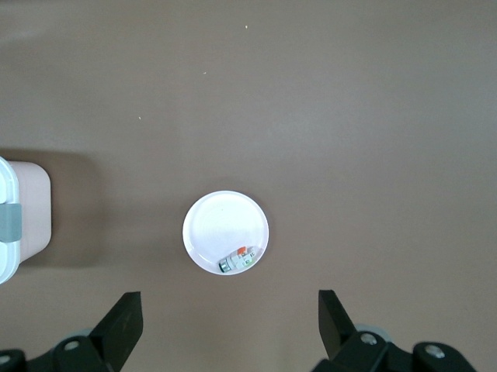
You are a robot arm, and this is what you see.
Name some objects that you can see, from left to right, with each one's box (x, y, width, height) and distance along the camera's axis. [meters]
1. white plastic container: [0, 157, 51, 127]; 0.543 m
2. white round plate: [182, 191, 87, 84]; 0.656 m
3. small white bottle: [218, 246, 39, 27]; 0.638 m

